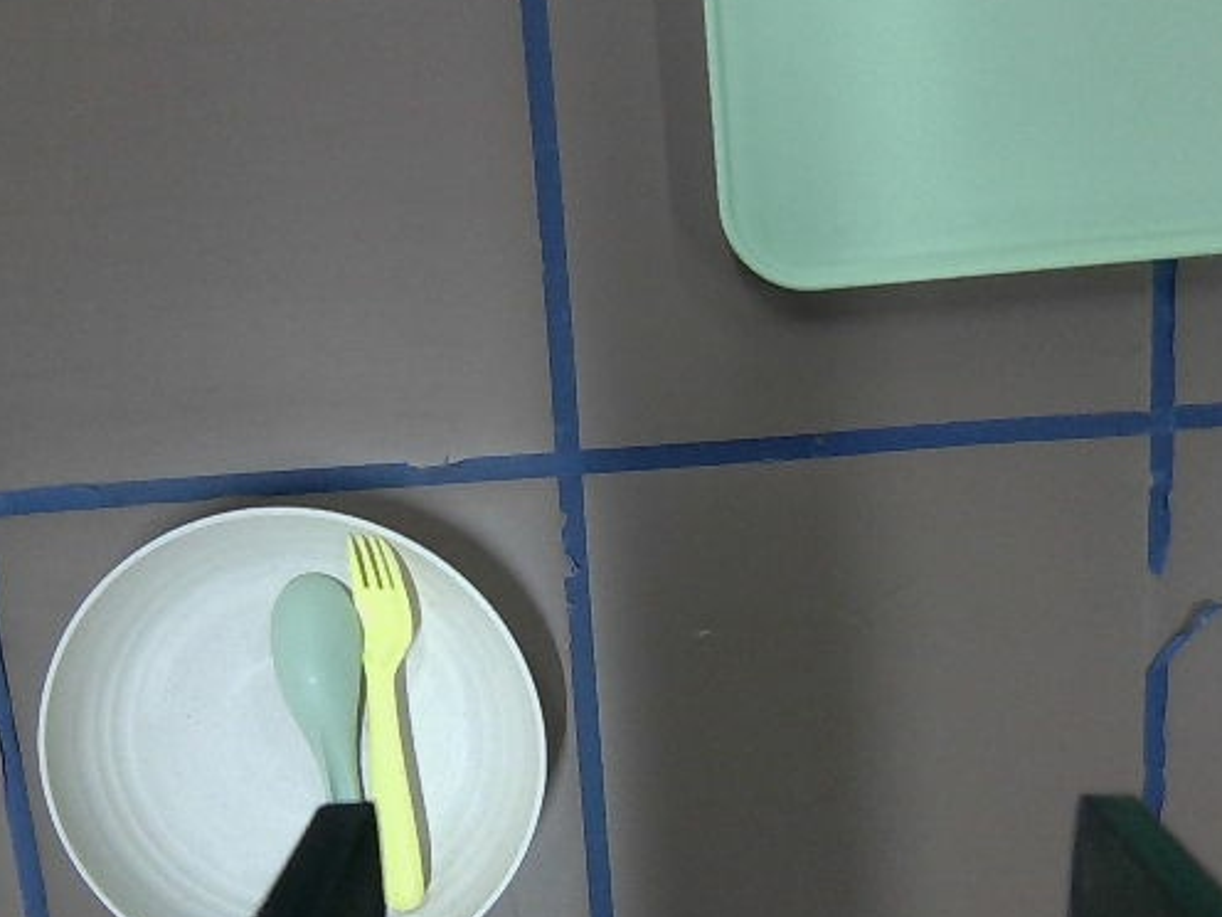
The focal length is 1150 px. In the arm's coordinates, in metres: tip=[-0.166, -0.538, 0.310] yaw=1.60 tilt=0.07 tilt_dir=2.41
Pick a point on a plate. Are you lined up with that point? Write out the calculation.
Plate: pixel (181, 770)
Going straight down, the gripper lands at: (651, 527)
Gap right in the picture ≈ -0.197 m
Gap up in the picture ≈ -0.097 m
Picture right, in the arm's axes = (cos(yaw), sin(yaw)) = (cos(1.60), sin(1.60)) = (-0.029, 1.000)
Picture up, in the arm's axes = (-sin(yaw), cos(yaw)) = (-1.000, -0.029)
Move = gap right × picture right + gap up × picture up = -0.197 × (-0.029, 1.000) + (-0.097) × (-1.000, -0.029) = (0.103, -0.194) m
Target = tip + move = (-0.166, -0.538) + (0.103, -0.194) = (-0.063, -0.732) m
Length of the move = √(0.103² + (-0.194)²) = 0.220 m
Lined up (within 0.02 m)? 0.220 ≥ 0.02, so no
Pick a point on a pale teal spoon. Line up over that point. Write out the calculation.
Pale teal spoon: pixel (316, 634)
Going straight down, the gripper lands at: (651, 527)
Gap right in the picture ≈ -0.134 m
Gap up in the picture ≈ -0.038 m
Picture right, in the arm's axes = (cos(yaw), sin(yaw)) = (cos(1.60), sin(1.60)) = (-0.029, 1.000)
Picture up, in the arm's axes = (-sin(yaw), cos(yaw)) = (-1.000, -0.029)
Move = gap right × picture right + gap up × picture up = -0.134 × (-0.029, 1.000) + (-0.038) × (-1.000, -0.029) = (0.042, -0.133) m
Target = tip + move = (-0.166, -0.538) + (0.042, -0.133) = (-0.124, -0.671) m
Length of the move = √(0.042² + (-0.133)²) = 0.139 m
Already lined up (within 0.02 m)? 0.139 ≥ 0.02, so no
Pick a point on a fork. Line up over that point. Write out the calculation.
Fork: pixel (383, 597)
Going straight down, the gripper lands at: (651, 527)
Gap right in the picture ≈ -0.107 m
Gap up in the picture ≈ -0.024 m
Picture right, in the arm's axes = (cos(yaw), sin(yaw)) = (cos(1.60), sin(1.60)) = (-0.029, 1.000)
Picture up, in the arm's axes = (-sin(yaw), cos(yaw)) = (-1.000, -0.029)
Move = gap right × picture right + gap up × picture up = -0.107 × (-0.029, 1.000) + (-0.024) × (-1.000, -0.029) = (0.027, -0.106) m
Target = tip + move = (-0.166, -0.538) + (0.027, -0.106) = (-0.139, -0.644) m
Length of the move = √(0.027² + (-0.106)²) = 0.109 m
Already lined up (within 0.02 m)? 0.109 ≥ 0.02, so no
